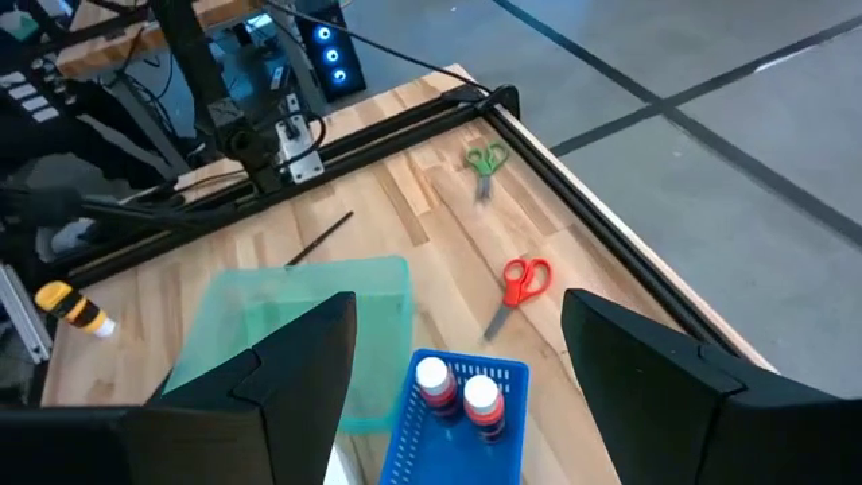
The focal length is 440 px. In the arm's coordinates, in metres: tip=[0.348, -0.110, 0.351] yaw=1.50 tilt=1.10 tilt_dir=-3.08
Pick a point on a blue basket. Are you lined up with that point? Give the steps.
Blue basket: pixel (451, 430)
Spot straight below the gripper: below the picture
Gap right in the picture: about -0.075 m
Gap up in the picture: about 0.090 m
Picture right, in the arm's axes = (cos(yaw), sin(yaw)) = (cos(1.50), sin(1.50)) = (0.071, 0.997)
Picture up, in the arm's axes = (-sin(yaw), cos(yaw)) = (-0.997, 0.071)
Move = gap right * picture right + gap up * picture up = -0.075 * (0.071, 0.997) + 0.090 * (-0.997, 0.071) = (-0.095, -0.068) m
Target = tip + move = (0.348, -0.110) + (-0.095, -0.068) = (0.253, -0.178) m
Length of the move = sqrt((-0.095)^2 + (-0.068)^2) = 0.117 m
Lined up (within 0.02 m)? 0.117 >= 0.02, so no
